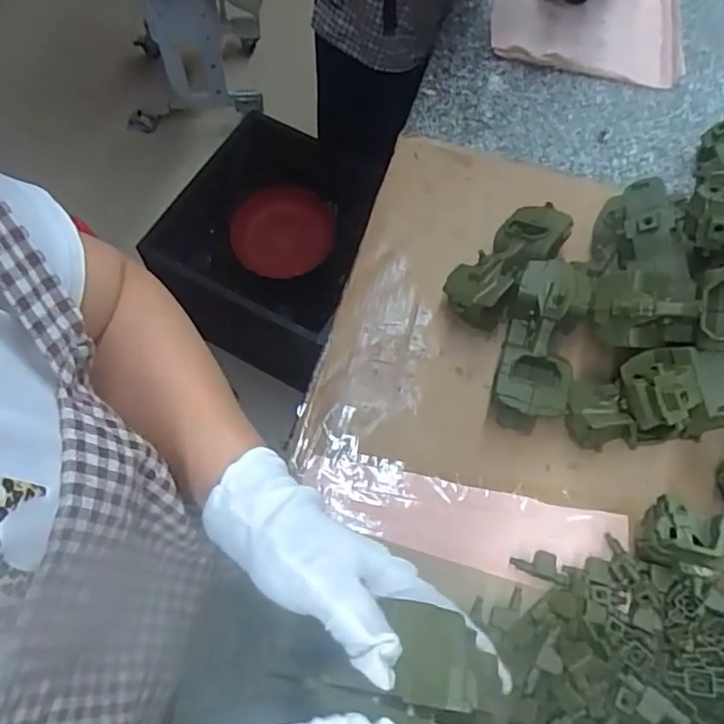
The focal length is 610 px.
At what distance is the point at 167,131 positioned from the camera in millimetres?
1589

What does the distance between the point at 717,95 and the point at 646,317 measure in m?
0.55

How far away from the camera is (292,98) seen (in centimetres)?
160.0

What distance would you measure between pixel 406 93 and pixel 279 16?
0.48 m

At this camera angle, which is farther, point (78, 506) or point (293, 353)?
point (293, 353)

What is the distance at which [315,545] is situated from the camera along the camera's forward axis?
292 millimetres

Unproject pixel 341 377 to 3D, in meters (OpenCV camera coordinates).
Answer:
(-0.024, 0.018, 0.702)

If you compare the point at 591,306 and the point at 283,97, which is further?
the point at 283,97

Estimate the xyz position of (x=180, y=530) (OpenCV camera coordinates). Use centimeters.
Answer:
(-10.1, 9.4, 33.8)

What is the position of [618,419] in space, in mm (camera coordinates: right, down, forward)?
(265, 60, 627)

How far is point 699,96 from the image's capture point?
0.91 meters

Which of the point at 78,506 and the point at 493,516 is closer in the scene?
the point at 78,506

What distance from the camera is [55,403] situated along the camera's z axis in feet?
0.84

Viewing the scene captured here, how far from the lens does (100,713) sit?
0.29 m

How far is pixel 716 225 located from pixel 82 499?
58.0 centimetres

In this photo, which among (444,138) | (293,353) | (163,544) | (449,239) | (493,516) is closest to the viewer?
(163,544)

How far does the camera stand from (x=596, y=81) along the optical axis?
0.90 metres

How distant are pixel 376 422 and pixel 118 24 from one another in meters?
1.28

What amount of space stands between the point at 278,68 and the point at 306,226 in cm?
41.9

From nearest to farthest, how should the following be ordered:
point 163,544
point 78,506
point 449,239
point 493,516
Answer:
1. point 78,506
2. point 163,544
3. point 493,516
4. point 449,239

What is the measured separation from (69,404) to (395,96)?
99.9cm

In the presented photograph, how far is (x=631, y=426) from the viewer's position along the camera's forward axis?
0.63 metres

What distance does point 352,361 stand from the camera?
70.8 cm
